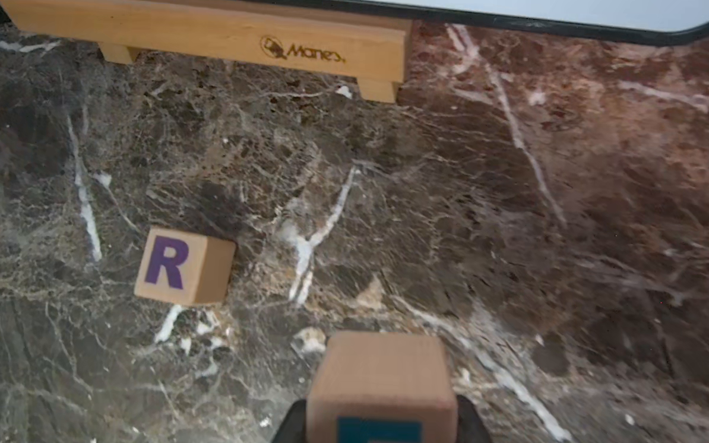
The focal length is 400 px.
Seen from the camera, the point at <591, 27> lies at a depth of 15 cm.
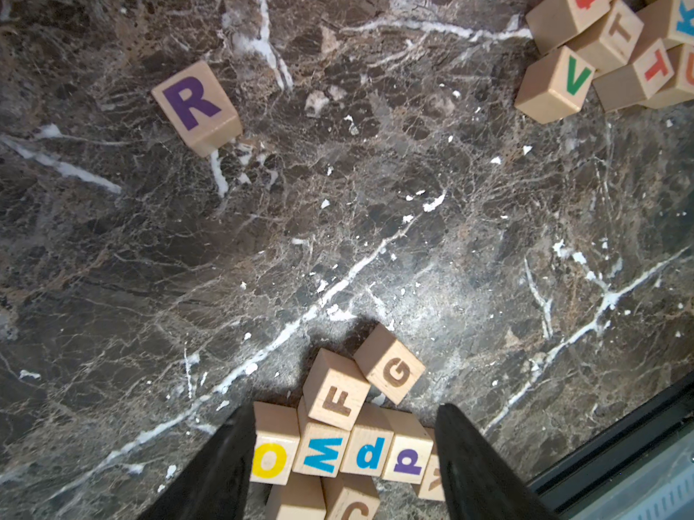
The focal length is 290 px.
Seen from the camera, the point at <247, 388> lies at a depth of 19 cm.
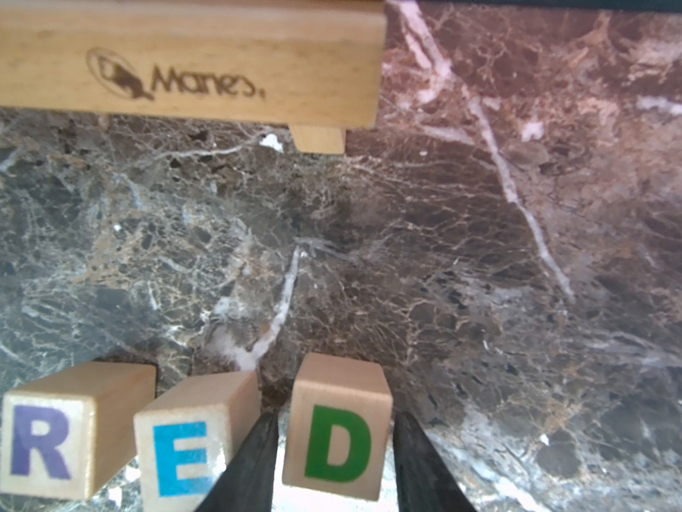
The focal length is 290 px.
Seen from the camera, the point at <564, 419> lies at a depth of 11 cm.
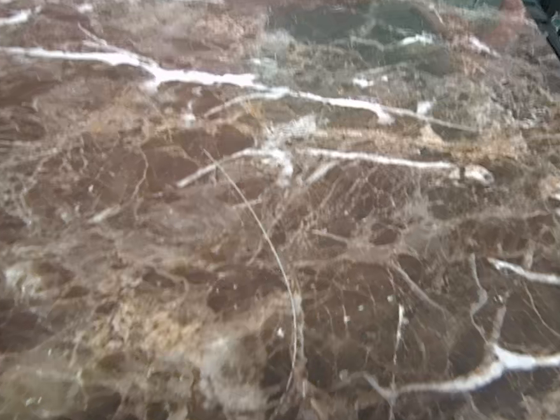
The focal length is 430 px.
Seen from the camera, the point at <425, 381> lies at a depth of 16 cm.
